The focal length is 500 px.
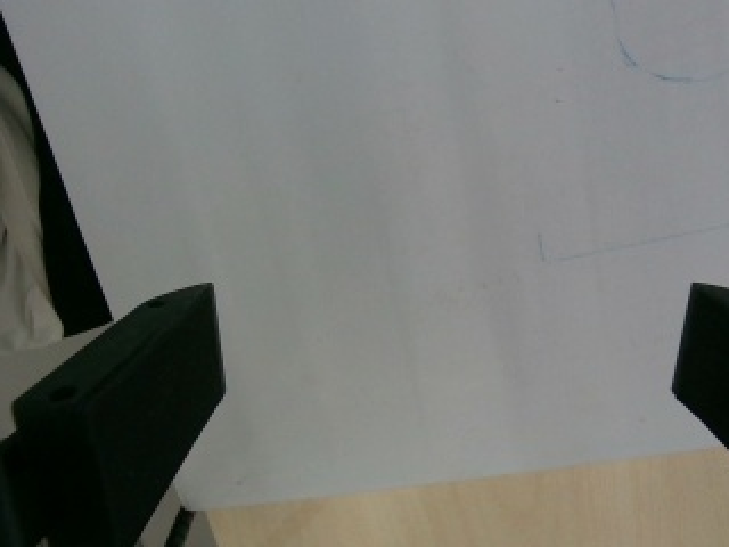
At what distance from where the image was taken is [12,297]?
0.59 m

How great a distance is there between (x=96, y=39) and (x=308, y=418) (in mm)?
288

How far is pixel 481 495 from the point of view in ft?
1.30

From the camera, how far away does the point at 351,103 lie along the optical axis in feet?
1.02

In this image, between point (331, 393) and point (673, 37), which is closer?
point (673, 37)

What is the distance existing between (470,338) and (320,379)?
0.11 meters

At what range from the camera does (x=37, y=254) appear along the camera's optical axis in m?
0.58

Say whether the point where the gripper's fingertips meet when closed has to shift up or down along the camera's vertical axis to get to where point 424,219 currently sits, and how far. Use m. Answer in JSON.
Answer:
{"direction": "up", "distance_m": 0.041}

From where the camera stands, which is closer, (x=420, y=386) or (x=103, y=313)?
(x=420, y=386)

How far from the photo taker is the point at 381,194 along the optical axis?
12.58 inches

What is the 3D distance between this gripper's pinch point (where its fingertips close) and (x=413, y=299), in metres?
0.22

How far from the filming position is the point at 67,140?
34.5 centimetres

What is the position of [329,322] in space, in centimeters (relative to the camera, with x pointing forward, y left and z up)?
(34.5, 2.3, -3.4)

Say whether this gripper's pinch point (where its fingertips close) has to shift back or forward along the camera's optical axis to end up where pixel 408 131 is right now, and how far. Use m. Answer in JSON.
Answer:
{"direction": "forward", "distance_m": 0.196}

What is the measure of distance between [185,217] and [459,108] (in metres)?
0.20

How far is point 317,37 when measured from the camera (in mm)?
304

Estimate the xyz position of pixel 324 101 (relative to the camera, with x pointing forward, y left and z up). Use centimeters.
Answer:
(31.2, 2.4, 10.8)

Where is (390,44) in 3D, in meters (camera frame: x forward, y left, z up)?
(0.298, -0.017, 0.139)

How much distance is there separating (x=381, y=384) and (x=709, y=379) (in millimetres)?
277

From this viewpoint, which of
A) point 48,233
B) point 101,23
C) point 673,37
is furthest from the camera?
point 48,233

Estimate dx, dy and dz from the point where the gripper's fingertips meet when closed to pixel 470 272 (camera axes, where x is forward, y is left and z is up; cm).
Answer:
(20.9, -5.3, 0.7)

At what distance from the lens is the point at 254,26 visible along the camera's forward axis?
0.31 m

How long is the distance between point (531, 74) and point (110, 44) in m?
0.27

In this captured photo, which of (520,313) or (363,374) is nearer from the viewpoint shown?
(520,313)

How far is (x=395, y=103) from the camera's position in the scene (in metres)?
0.31

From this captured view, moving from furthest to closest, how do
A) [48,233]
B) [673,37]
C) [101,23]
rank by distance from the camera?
[48,233], [101,23], [673,37]
